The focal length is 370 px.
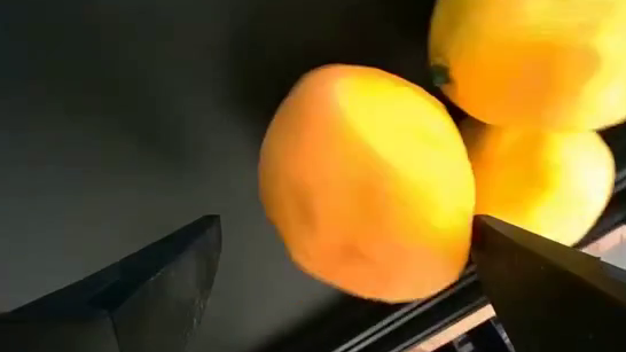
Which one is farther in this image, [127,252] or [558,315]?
[127,252]

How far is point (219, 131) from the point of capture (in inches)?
4.39

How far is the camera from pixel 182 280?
0.269ft

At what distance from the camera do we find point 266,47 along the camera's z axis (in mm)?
99

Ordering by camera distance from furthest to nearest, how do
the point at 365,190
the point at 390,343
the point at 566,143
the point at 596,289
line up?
the point at 390,343 → the point at 566,143 → the point at 365,190 → the point at 596,289

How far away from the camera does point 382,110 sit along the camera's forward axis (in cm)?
8.4

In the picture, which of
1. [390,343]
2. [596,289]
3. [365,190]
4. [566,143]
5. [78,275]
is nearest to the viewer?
[596,289]

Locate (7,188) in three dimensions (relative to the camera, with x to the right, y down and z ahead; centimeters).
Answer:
(-8.5, 0.3, 10.3)

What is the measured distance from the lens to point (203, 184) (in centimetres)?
12.3

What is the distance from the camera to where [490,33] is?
0.08 meters

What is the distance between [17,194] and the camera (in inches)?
4.15

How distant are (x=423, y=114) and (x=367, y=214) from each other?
0.03m

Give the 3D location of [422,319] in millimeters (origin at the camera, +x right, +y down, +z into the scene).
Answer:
(71, 93, 240)

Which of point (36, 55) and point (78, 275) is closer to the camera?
point (36, 55)

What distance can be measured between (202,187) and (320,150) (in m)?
0.06

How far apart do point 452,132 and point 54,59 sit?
95 mm

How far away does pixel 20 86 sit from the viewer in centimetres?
8.7

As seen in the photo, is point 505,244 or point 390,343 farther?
point 390,343

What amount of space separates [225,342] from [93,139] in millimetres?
143

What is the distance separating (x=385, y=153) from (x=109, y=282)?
0.06 meters

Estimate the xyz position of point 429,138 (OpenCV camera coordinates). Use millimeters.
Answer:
(27, -9, 85)

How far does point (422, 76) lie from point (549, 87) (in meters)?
0.05

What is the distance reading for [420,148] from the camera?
0.08 meters
